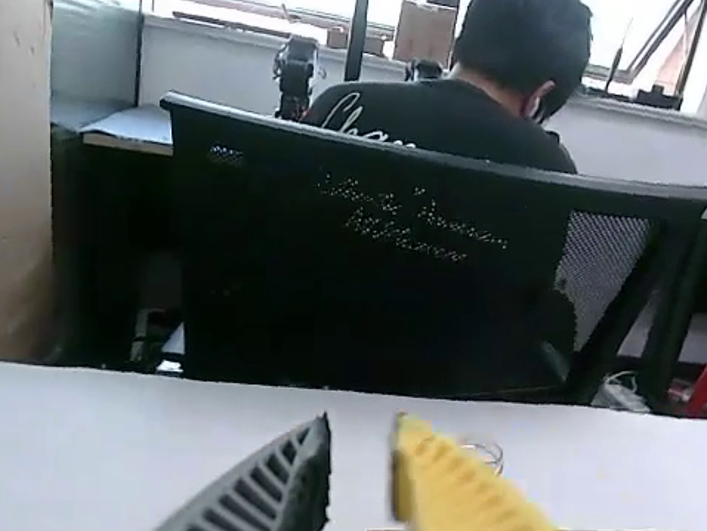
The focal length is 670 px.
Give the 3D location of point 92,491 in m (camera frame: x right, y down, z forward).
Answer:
(-0.142, 0.123, 0.367)

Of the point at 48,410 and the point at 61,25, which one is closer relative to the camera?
the point at 48,410

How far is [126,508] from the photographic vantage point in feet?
1.17

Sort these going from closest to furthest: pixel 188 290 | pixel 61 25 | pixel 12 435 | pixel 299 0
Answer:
pixel 12 435 < pixel 188 290 < pixel 61 25 < pixel 299 0

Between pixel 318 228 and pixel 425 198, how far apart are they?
0.09m

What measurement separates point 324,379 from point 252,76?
5.034 feet

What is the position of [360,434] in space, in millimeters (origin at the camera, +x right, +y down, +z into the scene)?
(5, 116, 454)

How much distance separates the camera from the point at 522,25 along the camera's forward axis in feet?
2.63

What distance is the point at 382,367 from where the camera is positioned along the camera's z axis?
0.64m

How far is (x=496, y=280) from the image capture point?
22.98 inches

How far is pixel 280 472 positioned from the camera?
0.10 metres

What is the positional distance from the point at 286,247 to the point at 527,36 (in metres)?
0.43

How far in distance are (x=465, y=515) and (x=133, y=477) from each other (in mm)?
332

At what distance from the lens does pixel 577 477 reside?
0.43 meters

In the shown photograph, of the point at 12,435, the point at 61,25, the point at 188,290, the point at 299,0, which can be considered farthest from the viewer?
the point at 299,0

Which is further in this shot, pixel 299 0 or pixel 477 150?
pixel 299 0

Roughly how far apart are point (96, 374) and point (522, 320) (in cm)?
36.5

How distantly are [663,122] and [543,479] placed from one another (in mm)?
2016

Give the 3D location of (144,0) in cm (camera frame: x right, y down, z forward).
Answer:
(-58.9, -74.6, 195.8)

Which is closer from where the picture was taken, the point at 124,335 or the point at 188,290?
the point at 188,290

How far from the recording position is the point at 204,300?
2.129 feet

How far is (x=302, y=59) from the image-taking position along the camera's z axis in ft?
3.58

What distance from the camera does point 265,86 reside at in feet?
6.62
